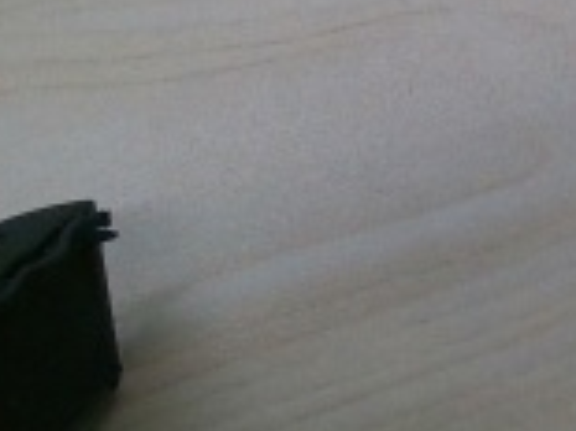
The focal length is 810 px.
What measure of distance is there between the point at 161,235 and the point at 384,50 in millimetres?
39

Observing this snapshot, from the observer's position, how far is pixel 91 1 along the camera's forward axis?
0.384 ft

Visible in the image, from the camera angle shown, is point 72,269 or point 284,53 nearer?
point 72,269

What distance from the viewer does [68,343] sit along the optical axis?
81 mm

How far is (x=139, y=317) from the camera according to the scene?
10.2cm

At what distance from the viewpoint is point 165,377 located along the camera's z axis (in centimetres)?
9.9

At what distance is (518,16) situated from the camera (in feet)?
0.358

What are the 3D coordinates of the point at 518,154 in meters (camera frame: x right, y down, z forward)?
(0.030, -0.008, 0.102)

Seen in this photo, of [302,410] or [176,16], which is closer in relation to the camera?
[302,410]

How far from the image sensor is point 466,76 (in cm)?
10.7

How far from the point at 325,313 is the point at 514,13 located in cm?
5.0

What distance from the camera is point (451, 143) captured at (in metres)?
0.104

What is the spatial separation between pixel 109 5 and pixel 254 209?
3.7 centimetres

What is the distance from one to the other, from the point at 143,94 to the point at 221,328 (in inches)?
1.33

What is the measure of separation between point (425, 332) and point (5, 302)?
0.047 m

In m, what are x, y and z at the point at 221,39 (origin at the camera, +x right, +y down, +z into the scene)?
(-0.009, -0.024, 0.113)

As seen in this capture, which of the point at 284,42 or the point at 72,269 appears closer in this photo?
the point at 72,269

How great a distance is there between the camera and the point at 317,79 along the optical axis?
0.109 meters

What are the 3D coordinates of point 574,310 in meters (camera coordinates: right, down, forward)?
(0.035, 0.012, 0.094)

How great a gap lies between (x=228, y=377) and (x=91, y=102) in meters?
0.041

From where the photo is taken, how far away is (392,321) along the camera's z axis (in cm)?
9.7
